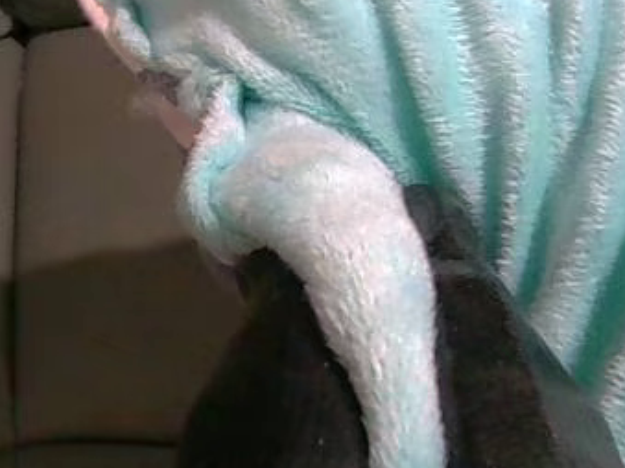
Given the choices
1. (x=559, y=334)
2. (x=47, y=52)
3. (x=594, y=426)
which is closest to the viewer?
(x=594, y=426)

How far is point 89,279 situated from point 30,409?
2.78 inches

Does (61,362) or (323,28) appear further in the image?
(61,362)

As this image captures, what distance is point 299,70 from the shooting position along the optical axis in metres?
0.099

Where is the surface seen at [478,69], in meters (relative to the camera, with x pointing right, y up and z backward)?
(0.022, 0.022, -0.100)

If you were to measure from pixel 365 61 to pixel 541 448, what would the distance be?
5.7 cm

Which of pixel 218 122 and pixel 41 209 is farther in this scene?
pixel 41 209

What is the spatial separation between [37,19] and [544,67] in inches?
19.26

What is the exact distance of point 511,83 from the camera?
9.8cm

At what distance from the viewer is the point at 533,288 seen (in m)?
0.095

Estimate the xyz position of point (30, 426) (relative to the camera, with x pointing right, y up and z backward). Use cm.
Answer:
(-13.3, -9.0, -35.9)

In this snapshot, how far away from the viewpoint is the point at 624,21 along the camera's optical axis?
10.0cm

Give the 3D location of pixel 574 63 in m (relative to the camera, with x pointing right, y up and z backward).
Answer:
(0.035, 0.023, -0.100)

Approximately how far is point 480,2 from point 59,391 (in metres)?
0.321

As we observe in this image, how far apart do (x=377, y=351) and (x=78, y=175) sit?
40.6cm

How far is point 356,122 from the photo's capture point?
0.322 feet

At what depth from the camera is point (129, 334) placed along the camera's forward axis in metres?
0.376

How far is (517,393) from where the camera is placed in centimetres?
6.1

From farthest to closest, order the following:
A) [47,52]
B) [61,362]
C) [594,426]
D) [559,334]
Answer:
[47,52]
[61,362]
[559,334]
[594,426]

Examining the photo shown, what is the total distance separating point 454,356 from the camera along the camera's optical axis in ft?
0.212

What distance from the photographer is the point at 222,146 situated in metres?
0.094

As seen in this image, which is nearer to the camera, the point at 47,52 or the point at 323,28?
the point at 323,28
